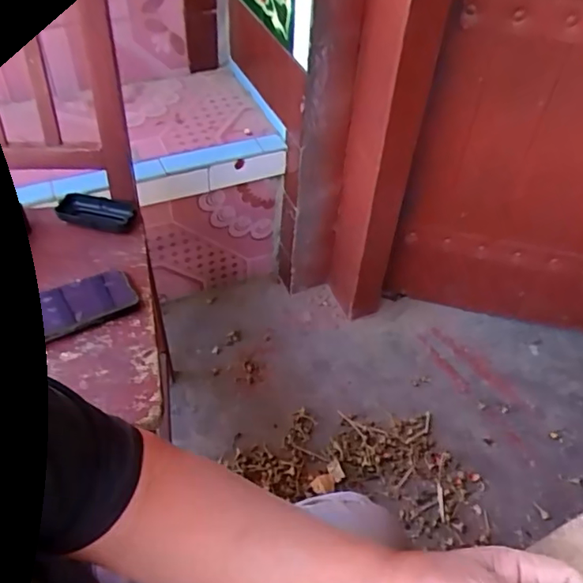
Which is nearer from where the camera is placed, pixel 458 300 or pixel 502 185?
pixel 502 185

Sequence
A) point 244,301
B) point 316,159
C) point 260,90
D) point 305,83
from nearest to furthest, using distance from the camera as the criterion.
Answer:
point 305,83 → point 316,159 → point 260,90 → point 244,301

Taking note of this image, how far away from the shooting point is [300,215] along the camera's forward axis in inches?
45.87

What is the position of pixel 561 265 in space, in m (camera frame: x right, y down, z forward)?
(0.572, -0.054, 1.189)

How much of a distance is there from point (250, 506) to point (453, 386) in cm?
87.5

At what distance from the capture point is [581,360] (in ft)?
4.130

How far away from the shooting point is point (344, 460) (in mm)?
1063

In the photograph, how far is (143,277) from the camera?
736mm

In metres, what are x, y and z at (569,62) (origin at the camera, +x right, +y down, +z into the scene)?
(0.452, -0.372, 0.914)

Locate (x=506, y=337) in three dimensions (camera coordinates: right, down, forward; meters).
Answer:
(0.498, 0.107, 1.299)

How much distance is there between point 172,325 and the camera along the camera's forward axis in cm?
123.5

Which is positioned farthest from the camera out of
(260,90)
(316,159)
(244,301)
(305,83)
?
(244,301)

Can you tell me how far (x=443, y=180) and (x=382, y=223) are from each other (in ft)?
0.519

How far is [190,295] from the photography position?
4.236ft

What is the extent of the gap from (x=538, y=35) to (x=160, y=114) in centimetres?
72.1

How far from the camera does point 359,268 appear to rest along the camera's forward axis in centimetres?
132.0

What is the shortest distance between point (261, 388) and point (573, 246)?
708 mm

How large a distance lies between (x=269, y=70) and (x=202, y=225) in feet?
1.125

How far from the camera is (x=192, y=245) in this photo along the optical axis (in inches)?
48.20

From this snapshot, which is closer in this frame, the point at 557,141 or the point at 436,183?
the point at 557,141

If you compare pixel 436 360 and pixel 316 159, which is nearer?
pixel 316 159

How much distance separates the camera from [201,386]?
3.845 ft

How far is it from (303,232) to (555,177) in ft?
1.665
